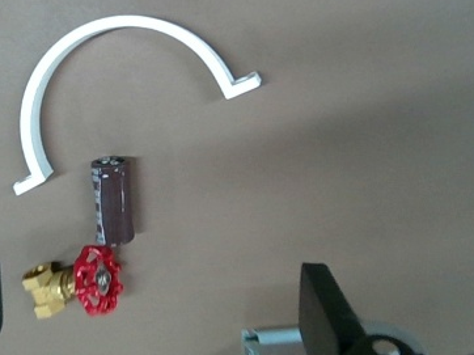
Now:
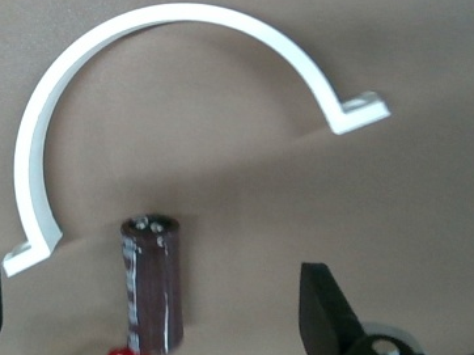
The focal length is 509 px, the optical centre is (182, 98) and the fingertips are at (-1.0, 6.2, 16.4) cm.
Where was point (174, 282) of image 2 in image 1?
[127, 200]
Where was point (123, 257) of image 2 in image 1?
[93, 182]
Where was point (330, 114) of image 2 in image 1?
[223, 86]
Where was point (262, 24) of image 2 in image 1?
[182, 29]
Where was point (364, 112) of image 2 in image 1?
[244, 84]
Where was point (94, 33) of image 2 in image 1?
[72, 34]
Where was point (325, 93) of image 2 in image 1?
[220, 73]
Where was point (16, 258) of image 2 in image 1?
[22, 183]
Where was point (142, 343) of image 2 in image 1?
[106, 238]
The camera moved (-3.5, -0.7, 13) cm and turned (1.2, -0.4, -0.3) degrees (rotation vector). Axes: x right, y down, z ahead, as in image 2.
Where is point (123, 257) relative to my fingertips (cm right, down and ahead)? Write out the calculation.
Match in image 1: (93, 182)
Lens distortion: small
Without the rotation = (93, 182) rotated by (-1.2, 0.4, 0.3) degrees = (96, 192)
Shift in y = 192 − 257 = -65 px
Pixels from centre = 192 − 98 = 94 px
Depth = (focal length × move down − pixels from centre × move ahead) ÷ shift = (509 × (-0.7) − 94 × 13) ÷ (-65) = (-356.3 − 1222) ÷ (-65) = -1578.3 ÷ (-65) = 24.3 cm
Right of the camera = (x − centre x) × depth ÷ focal length = (123 − 182) × 24.3 ÷ 509 = -2.8 cm
Down from the camera = (y − centre y) × depth ÷ focal length = (257 − 98) × 24.3 ÷ 509 = 7.6 cm
From the fingertips = (right, down, depth) − fingertips = (-2.8, 7.6, 24.3) − (-1.0, 6.2, 16.4) = (-1.8, 1.4, 7.9) cm
Would closing now pinch that exact spot? no
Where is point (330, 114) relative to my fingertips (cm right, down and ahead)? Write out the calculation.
Match in image 1: (223, 86)
Lens distortion: small
Without the rotation = (223, 86) rotated by (-1.2, 0.4, 0.3) degrees = (227, 97)
Shift in x = 227 − 330 = -103 px
Pixels from centre = 227 − 182 = 45 px
Depth = (focal length × move right − pixels from centre × move ahead) ÷ shift = (509 × (-3.5) − 45 × 13) ÷ (-103) = (-1781.5 − 585) ÷ (-103) = -2366.5 ÷ (-103) = 23.0 cm
Right of the camera = (x − centre x) × depth ÷ focal length = (330 − 182) × 23.0 ÷ 509 = 6.7 cm
Down from the camera = (y − centre y) × depth ÷ focal length = (114 − 98) × 23.0 ÷ 509 = 0.7 cm
From the fingertips = (right, down, depth) − fingertips = (6.7, 0.7, 23.0) − (-1.0, 6.2, 16.4) = (7.7, -5.5, 6.6) cm
Would closing now pinch that exact spot? no
